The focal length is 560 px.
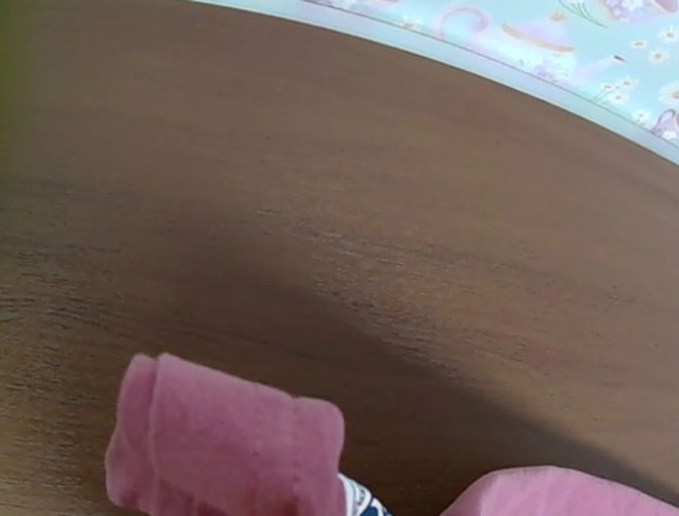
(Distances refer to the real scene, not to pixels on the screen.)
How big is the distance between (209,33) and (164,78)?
3.6cm

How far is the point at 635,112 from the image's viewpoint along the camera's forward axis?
382mm

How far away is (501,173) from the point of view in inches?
11.99

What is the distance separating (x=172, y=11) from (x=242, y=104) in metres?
0.068

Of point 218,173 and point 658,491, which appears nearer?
point 218,173

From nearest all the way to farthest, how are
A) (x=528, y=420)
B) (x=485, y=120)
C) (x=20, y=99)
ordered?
(x=20, y=99), (x=528, y=420), (x=485, y=120)

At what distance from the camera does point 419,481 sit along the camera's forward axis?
241 mm

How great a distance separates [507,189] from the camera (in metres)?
0.303

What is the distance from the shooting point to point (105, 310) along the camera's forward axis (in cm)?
21.2

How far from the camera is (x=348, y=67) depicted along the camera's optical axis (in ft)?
0.938

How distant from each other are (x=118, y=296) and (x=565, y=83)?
1.063 ft

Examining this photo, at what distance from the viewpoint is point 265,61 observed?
269mm

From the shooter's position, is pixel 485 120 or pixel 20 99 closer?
pixel 20 99

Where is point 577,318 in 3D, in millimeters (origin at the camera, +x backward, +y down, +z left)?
(-300, 33, -139)

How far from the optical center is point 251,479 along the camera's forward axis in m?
0.077

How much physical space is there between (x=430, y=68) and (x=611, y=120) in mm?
164

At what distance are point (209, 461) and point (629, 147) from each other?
0.388 m

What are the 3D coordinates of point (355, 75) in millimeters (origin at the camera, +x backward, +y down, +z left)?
(-286, -98, -9)

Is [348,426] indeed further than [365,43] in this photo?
No

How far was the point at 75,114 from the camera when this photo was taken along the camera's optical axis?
0.747ft

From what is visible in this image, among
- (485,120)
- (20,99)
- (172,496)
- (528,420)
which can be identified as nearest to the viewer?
(172,496)

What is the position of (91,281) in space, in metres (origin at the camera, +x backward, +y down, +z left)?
(-0.213, 0.009, 0.103)

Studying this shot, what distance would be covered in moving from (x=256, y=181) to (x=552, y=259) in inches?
6.80
